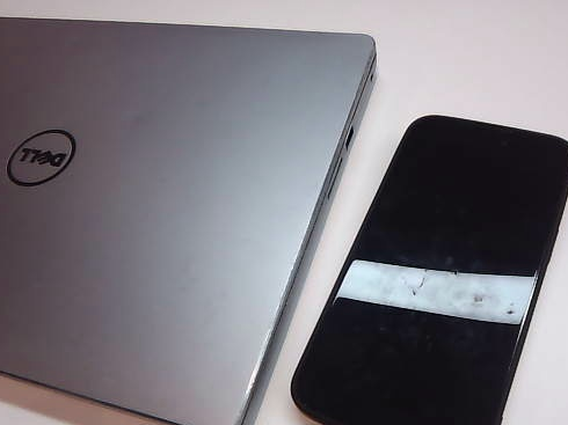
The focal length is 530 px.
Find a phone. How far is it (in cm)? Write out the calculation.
Location: (410, 358)
Endpoints: (353, 246), (530, 317)
Size in the image = √((530 − 353)² + (317 − 246)²) = 191 px
Actual size ≈ 8.0 cm
Depth = focal length × actual size / size in the image = 530 × 8.0 / 191 = 22.2 cm
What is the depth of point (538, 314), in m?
0.221
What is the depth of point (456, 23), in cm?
31.8
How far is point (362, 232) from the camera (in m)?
0.243
